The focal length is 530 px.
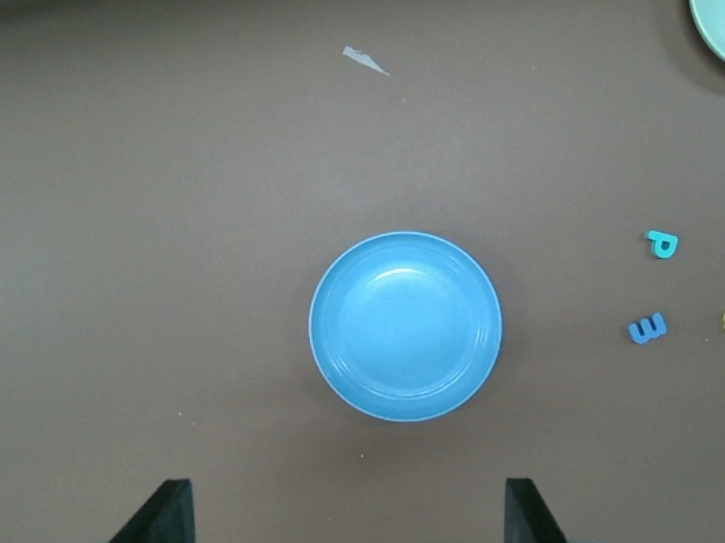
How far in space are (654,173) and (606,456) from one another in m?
0.305

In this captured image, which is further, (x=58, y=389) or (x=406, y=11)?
(x=58, y=389)

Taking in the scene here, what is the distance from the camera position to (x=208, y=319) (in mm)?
578

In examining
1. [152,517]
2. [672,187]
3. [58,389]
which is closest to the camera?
[152,517]

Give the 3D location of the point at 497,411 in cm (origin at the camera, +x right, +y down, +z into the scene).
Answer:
(14.6, 15.1, 56.0)

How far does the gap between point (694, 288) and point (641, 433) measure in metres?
0.165

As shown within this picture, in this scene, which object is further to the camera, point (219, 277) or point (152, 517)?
point (219, 277)

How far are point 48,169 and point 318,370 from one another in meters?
0.363

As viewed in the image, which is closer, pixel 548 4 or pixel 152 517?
pixel 152 517

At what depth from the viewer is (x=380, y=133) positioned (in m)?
0.558

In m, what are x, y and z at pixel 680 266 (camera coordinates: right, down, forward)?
(0.335, -0.005, 0.542)

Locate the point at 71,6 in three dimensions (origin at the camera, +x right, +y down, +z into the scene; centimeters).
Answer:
(-30.5, -27.9, 57.6)

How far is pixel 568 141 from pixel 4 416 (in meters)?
0.686

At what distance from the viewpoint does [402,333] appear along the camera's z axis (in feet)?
1.825

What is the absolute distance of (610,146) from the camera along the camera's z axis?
0.542 metres

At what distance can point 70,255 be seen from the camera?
1.923 ft

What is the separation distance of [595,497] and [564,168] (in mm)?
357

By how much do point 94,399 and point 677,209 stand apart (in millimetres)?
662

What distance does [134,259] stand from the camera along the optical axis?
58.1 cm

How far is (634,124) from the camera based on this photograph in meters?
0.540

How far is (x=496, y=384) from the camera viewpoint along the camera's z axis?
559mm

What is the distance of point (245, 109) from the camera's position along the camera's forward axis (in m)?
0.567

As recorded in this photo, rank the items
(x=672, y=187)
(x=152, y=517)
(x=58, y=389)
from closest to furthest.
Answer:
(x=152, y=517) → (x=672, y=187) → (x=58, y=389)
